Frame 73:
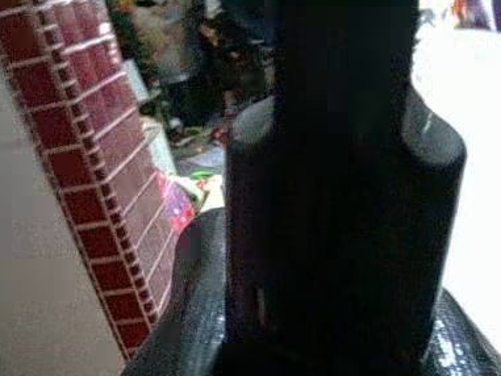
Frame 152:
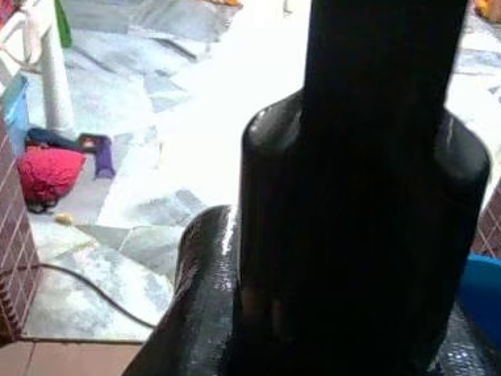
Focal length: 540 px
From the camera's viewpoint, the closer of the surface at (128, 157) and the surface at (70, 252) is the surface at (70, 252).
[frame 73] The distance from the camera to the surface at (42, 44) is 56.3 cm.
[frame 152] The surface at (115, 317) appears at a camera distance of 98.4 cm.
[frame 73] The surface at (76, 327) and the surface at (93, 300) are 6.0 cm apart.
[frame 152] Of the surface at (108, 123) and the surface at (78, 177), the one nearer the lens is the surface at (78, 177).
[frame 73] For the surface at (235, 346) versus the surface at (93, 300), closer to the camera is the surface at (235, 346).
